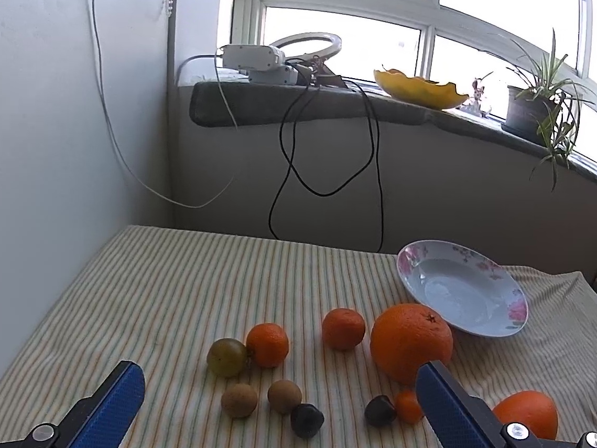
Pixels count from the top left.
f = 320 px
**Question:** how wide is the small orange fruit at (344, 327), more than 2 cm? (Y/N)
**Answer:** Y

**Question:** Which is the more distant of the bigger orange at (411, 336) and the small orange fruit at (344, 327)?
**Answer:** Of the bigger orange at (411, 336) and the small orange fruit at (344, 327), the more remote from the camera is the small orange fruit.

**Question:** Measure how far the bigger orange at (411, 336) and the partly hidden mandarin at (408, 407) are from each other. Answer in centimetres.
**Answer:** The direct distance between the bigger orange at (411, 336) and the partly hidden mandarin at (408, 407) works out to 5.6 cm.

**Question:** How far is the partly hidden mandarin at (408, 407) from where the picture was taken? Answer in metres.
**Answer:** From where the picture was taken, the partly hidden mandarin at (408, 407) is about 0.218 m away.

